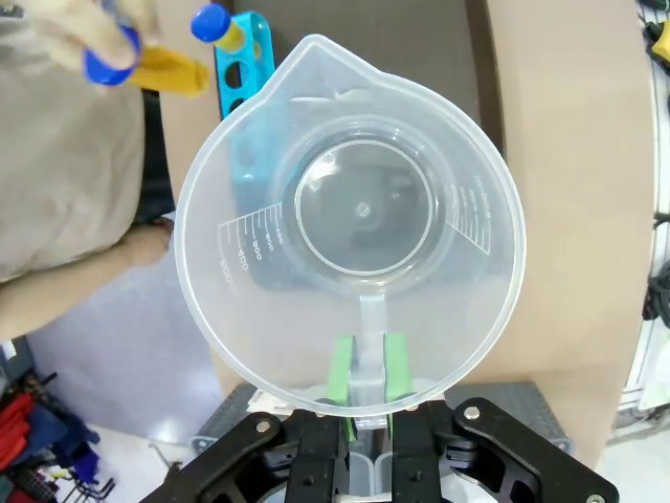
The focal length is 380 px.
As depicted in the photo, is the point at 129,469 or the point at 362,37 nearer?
the point at 362,37

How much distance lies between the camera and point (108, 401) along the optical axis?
192.2 centimetres

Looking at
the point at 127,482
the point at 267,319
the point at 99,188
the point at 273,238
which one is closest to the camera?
the point at 267,319

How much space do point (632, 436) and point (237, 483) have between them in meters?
2.137

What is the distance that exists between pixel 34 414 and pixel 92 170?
242.4 centimetres

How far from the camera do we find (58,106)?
0.319m

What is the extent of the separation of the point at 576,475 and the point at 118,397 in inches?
94.36

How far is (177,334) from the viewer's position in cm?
164.5

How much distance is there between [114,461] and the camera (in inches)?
84.44

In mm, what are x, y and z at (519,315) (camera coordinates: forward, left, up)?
(423, -221, -71)

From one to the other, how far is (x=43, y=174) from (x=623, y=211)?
67.4cm

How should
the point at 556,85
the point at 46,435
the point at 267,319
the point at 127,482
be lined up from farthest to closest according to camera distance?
the point at 127,482 → the point at 46,435 → the point at 556,85 → the point at 267,319

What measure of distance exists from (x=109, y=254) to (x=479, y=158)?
57.2cm

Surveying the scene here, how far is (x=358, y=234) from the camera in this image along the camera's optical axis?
0.185m

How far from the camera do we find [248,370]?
10.7 centimetres

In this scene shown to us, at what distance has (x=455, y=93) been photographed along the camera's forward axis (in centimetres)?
35.5

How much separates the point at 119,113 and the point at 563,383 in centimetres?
69.5

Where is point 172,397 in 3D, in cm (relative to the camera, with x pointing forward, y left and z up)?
(178.6, 87.7, -74.0)

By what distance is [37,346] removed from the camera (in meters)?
1.924

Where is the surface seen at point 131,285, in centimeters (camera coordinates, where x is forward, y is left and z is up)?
(160.9, 97.5, -13.2)

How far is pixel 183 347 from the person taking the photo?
166.0 centimetres

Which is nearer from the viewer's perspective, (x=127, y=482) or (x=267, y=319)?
(x=267, y=319)

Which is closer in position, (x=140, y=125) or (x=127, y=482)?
(x=140, y=125)
